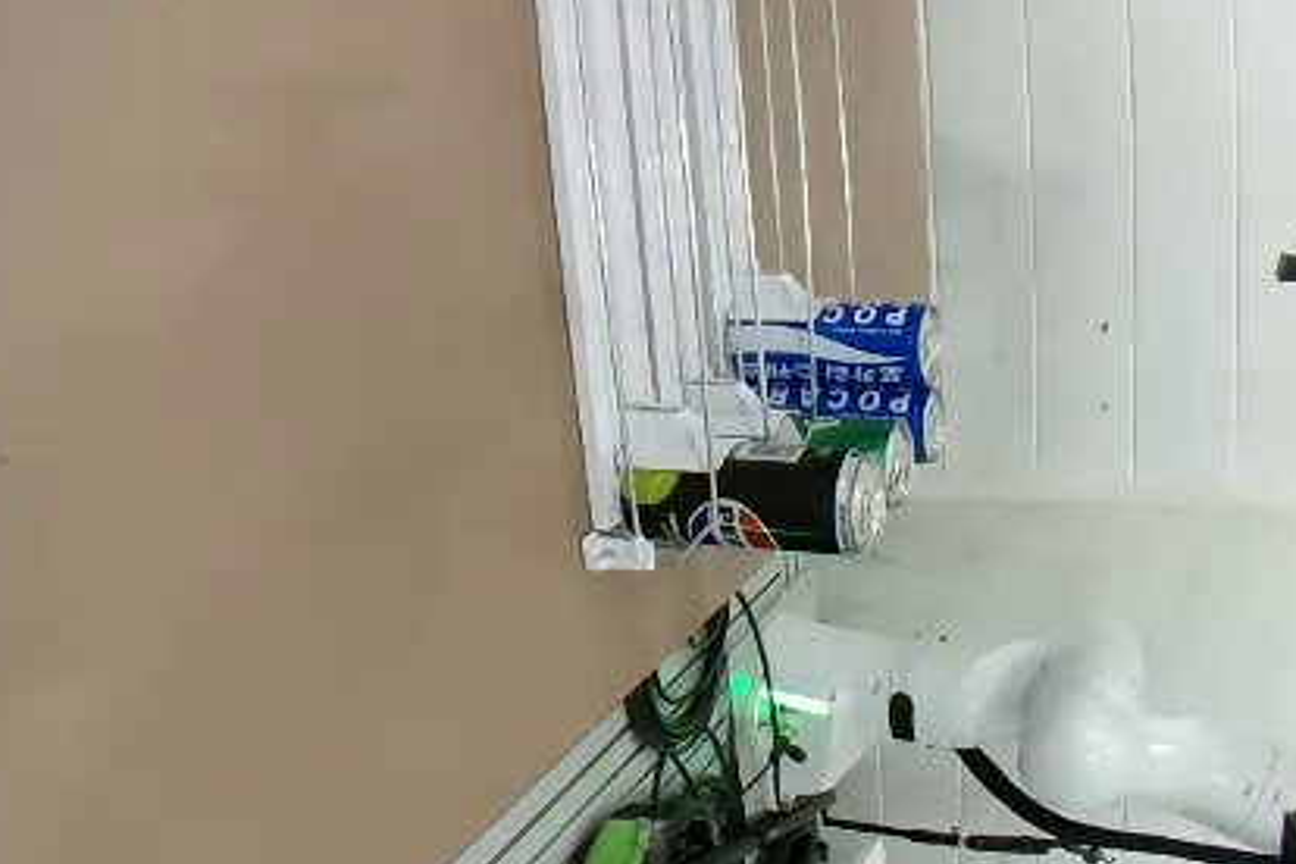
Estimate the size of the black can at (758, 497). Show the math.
Physical size ≈ 13.3 cm
Opposite edges: (630, 497), (884, 497)
Size in the image = 884 - 630 = 254 px
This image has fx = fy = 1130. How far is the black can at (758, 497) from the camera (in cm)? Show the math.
Depth = focal length × physical size / size in the image = 1130 × 13.3 / 254 = 59.2 cm
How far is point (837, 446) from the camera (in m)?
0.628
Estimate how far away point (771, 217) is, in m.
0.800
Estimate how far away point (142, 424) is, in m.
0.332
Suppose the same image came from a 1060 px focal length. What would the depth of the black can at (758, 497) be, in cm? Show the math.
Depth = focal length × physical size / size in the image = 1060 × 13.3 / 254 = 55.5 cm
